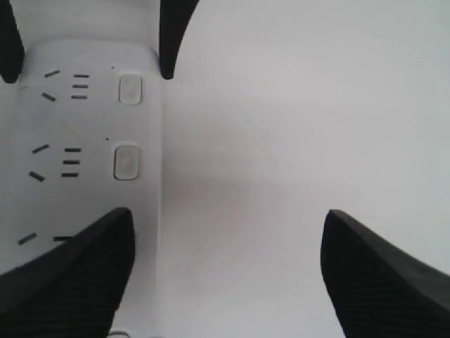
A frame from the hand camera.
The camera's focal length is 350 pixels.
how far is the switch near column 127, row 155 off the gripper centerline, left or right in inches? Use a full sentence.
Lining my fingers up with the switch near column 127, row 155 takes a sideways move of 1.9 in left.
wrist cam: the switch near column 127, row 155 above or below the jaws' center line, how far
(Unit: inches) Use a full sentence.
Seen from the wrist camera, the switch near column 127, row 155 sits off the gripper axis vertically, at 0.5 in up.
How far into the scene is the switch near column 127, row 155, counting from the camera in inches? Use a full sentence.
The camera is separated from the switch near column 127, row 155 by 6.7 in.
